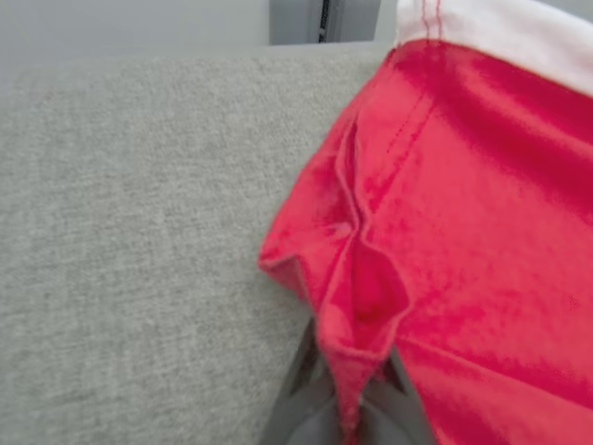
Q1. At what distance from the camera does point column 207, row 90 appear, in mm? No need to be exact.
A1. In camera coordinates, point column 207, row 90 has a depth of 153 mm.

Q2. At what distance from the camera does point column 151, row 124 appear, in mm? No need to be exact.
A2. In camera coordinates, point column 151, row 124 has a depth of 140 mm.

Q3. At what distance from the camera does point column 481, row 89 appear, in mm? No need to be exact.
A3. In camera coordinates, point column 481, row 89 has a depth of 178 mm.

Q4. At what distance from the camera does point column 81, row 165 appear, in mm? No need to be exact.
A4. In camera coordinates, point column 81, row 165 has a depth of 129 mm.

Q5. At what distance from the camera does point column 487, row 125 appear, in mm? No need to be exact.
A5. In camera coordinates, point column 487, row 125 has a depth of 174 mm.

